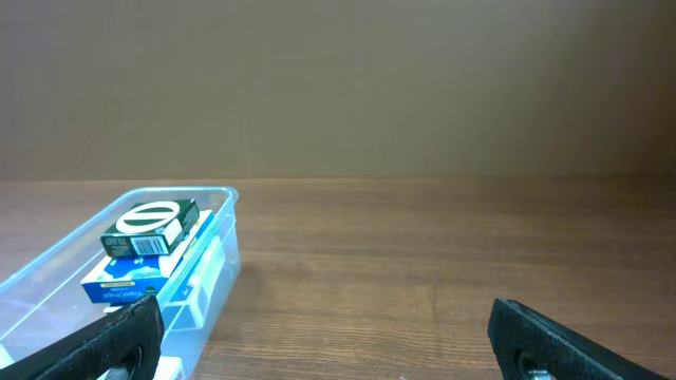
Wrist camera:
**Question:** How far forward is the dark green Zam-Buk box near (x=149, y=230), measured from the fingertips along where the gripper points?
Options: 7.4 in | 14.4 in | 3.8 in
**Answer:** 7.4 in

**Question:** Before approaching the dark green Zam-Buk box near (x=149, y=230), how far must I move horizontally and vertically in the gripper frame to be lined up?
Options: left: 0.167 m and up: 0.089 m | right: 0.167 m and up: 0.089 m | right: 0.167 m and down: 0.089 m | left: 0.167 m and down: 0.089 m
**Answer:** left: 0.167 m and down: 0.089 m

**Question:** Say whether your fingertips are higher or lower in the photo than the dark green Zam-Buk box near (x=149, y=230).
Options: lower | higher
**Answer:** lower

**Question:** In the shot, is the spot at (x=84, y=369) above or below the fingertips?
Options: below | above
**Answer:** below

